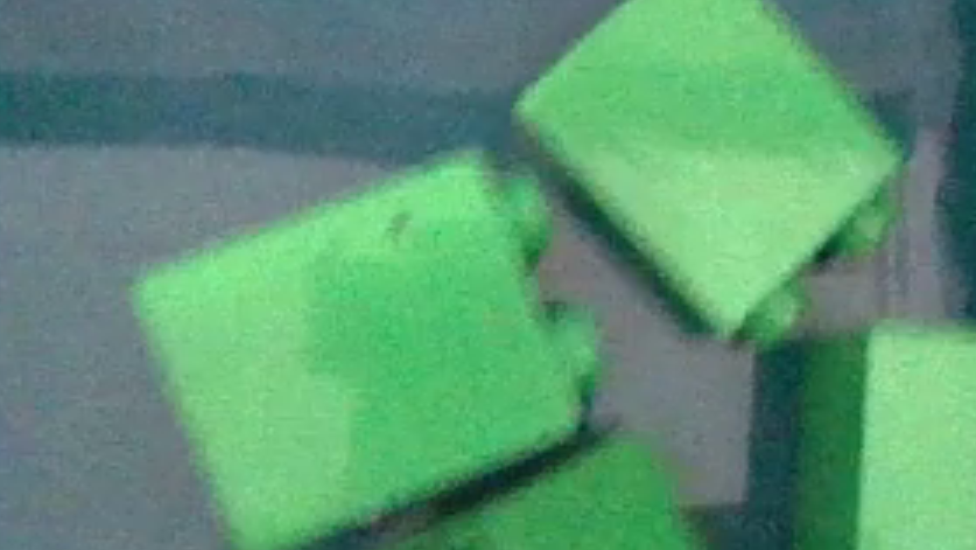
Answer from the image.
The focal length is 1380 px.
How wide must the gripper open to fit around the green lego at [694, 117]?
A: 2.6 inches B: 1.5 inches
B

what is distance of the green lego at [694, 117] to the camera
A: 11.5 inches B: 6.4 inches
B

